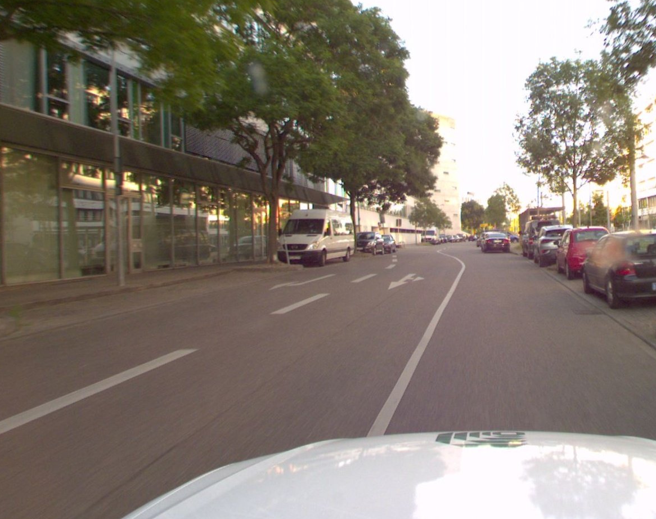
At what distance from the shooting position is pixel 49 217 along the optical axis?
1792 centimetres

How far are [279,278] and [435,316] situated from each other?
979cm

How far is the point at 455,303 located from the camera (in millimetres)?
10913

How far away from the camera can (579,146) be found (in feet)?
54.3

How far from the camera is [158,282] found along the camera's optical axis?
55.9 ft

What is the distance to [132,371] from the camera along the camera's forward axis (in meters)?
6.81

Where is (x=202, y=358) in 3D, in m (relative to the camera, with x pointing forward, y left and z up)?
(7.24, 1.37, -1.14)

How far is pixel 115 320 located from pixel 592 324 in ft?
27.0

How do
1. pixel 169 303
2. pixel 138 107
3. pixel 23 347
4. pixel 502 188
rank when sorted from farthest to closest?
pixel 502 188, pixel 138 107, pixel 169 303, pixel 23 347

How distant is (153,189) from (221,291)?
8553 mm

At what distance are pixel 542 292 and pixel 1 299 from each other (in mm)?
12075

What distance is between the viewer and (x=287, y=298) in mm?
13059

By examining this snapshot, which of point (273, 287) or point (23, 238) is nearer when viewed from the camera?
point (273, 287)

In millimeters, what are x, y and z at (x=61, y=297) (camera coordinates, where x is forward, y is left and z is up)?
(13667, 5352, -740)

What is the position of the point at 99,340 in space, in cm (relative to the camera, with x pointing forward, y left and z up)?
(905, 305, -111)

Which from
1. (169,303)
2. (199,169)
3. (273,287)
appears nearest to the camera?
(169,303)

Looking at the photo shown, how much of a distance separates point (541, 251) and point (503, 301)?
31.4ft

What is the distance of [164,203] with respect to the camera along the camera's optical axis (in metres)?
27.2

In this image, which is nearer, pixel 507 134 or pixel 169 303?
pixel 169 303

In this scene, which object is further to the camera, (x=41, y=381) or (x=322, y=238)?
(x=322, y=238)

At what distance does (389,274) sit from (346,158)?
4317 mm

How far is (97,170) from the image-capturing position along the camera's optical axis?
20.6 meters

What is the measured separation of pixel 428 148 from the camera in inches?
1338
